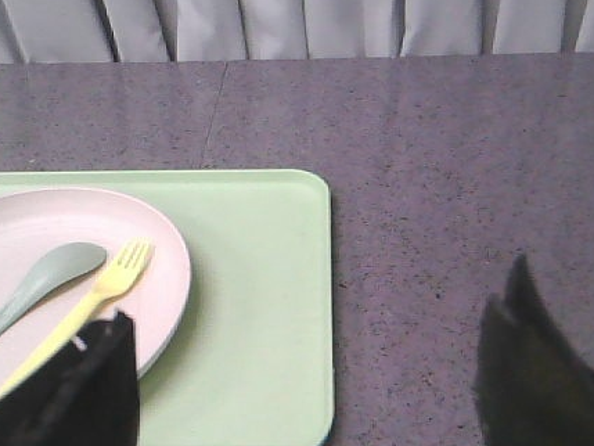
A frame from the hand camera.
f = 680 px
What is the depth value of the yellow fork? Roughly is fine.
About 48 cm from the camera.
How far left or right of the fingertips is the yellow fork? Roughly is fine.
Probably 12 cm to the left.
